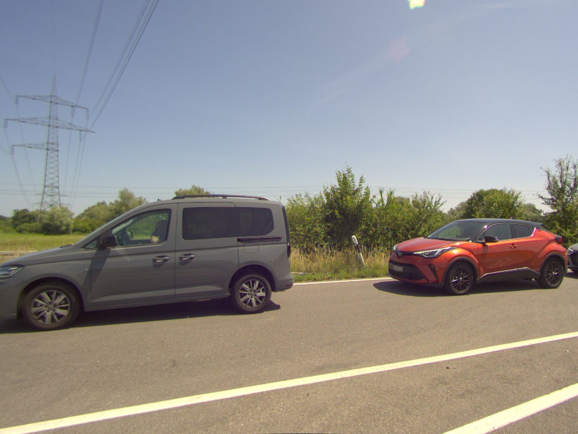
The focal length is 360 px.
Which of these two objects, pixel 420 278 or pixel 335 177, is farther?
pixel 335 177

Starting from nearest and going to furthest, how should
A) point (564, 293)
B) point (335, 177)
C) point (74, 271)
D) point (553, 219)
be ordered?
point (74, 271) → point (564, 293) → point (553, 219) → point (335, 177)

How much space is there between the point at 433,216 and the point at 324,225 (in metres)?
7.64

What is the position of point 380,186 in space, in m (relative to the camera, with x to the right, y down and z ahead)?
(5.13, -1.63, 19.65)

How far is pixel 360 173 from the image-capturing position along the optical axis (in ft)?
63.3

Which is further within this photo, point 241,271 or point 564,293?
point 564,293

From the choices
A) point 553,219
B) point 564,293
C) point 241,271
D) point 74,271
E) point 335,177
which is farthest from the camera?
point 335,177

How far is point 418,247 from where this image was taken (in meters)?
7.38

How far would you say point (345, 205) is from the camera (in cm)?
1876

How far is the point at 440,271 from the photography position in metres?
7.04

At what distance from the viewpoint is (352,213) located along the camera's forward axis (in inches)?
747

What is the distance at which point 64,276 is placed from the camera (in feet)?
16.3

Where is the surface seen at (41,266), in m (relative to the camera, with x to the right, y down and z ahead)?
(-3.28, 0.64, 4.85)

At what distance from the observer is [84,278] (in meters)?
5.02

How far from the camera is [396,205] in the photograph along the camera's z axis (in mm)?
19672

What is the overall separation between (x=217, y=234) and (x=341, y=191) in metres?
14.0

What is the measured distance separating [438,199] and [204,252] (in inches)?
713

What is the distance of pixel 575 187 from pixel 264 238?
16659mm

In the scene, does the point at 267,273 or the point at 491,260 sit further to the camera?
the point at 491,260

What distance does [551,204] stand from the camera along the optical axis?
54.8 ft

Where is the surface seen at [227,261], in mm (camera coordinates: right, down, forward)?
(-965, 671, 5611)

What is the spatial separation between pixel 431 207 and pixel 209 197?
17.5 meters

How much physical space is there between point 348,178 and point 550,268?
12.2 metres
